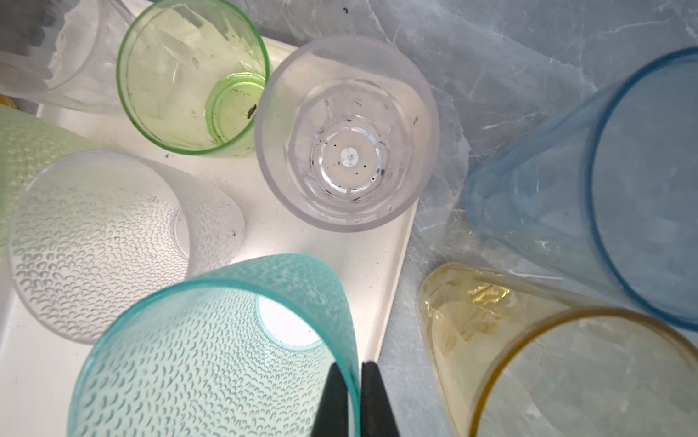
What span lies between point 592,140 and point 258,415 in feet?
0.54

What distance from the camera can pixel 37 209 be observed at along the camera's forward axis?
13.4cm

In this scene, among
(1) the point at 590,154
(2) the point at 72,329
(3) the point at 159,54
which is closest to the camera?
(1) the point at 590,154

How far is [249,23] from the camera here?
14.8 cm

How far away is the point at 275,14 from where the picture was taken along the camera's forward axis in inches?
8.94

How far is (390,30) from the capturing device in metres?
0.23

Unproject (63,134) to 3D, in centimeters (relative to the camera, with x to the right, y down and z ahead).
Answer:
(-15.4, -4.3, 17.0)

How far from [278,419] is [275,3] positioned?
0.25 meters

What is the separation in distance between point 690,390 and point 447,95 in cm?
19.3

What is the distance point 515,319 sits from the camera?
10.5 centimetres

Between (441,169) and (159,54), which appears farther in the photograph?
(441,169)

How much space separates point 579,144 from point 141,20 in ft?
0.64

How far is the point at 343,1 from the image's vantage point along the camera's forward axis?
226 millimetres

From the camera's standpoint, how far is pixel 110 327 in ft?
0.30

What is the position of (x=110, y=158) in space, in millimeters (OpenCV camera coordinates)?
(-99, -24, 132)

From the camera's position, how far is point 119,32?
0.16 m

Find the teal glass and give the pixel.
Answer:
(197, 364)

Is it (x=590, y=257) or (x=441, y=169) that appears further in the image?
(x=441, y=169)
